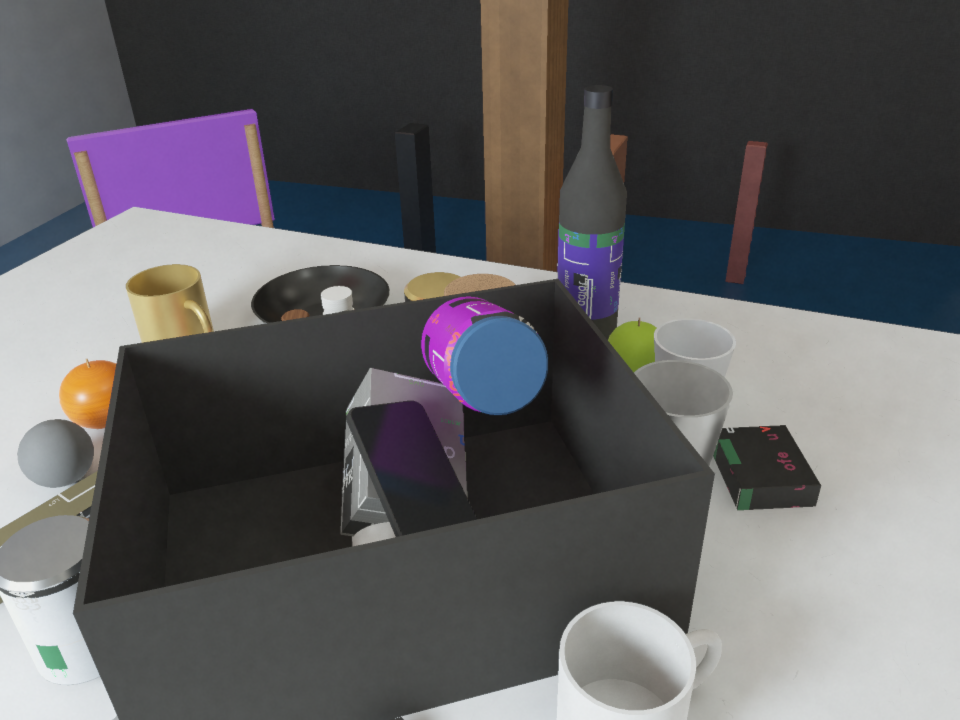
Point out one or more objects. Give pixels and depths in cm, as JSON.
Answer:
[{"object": "phone", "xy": [408, 467], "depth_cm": 63.6}, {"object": "mug", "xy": [171, 307], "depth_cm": 94.5}]

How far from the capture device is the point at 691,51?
122.32 inches

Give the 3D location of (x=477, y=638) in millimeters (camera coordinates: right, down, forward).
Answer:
(-2, 193, 567)

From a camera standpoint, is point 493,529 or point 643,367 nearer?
point 493,529

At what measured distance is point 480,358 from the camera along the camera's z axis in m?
0.609

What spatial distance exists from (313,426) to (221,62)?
3419mm

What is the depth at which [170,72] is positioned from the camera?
3.843 m

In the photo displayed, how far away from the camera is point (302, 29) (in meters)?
3.533

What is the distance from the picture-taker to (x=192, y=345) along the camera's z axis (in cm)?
71.7

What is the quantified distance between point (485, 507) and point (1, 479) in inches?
19.22

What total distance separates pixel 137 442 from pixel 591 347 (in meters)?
0.394

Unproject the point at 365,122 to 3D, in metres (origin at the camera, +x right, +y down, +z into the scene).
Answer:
(-0.513, -1.064, 3.673)

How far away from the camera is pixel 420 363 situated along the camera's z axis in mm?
791

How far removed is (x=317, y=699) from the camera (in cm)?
55.4

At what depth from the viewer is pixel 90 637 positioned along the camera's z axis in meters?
0.472

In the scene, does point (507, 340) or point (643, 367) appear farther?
point (643, 367)

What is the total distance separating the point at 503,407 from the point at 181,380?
30.5 cm
